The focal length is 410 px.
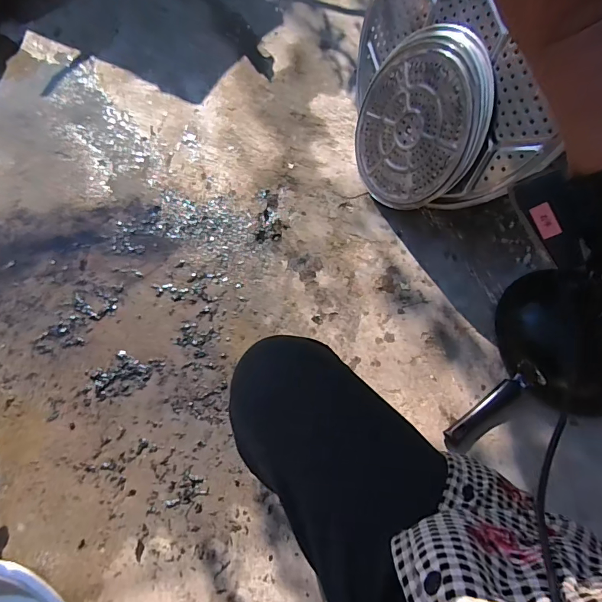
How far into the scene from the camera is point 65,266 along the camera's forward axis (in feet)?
3.01

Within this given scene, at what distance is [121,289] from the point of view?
0.90 metres

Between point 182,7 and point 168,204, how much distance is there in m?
0.69

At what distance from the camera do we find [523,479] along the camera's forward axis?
0.77m

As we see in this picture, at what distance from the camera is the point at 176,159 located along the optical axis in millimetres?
1032

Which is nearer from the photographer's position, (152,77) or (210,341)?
(210,341)

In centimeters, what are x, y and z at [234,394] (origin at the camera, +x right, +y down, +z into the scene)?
(-6.8, 9.5, 42.0)

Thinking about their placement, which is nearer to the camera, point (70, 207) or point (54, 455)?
point (54, 455)

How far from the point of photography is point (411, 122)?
0.89 meters

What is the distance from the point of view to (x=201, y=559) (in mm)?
719

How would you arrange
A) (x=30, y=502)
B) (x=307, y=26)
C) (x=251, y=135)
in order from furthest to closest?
(x=307, y=26) > (x=251, y=135) > (x=30, y=502)

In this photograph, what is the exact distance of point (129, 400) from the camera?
0.81 m

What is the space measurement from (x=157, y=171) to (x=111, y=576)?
33.40 inches

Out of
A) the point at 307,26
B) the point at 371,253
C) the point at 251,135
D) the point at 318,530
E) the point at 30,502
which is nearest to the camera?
the point at 318,530

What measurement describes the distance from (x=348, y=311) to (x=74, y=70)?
100.6cm

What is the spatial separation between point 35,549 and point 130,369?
33.5 centimetres

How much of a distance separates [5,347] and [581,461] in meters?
1.14

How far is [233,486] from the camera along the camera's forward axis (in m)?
0.77

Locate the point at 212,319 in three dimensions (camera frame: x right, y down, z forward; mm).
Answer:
(-189, 40, 885)

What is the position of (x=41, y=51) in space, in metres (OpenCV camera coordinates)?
(-0.729, -0.700, 1.158)

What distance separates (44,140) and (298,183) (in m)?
0.64

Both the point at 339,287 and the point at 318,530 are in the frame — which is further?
the point at 339,287

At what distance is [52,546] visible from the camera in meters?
0.72
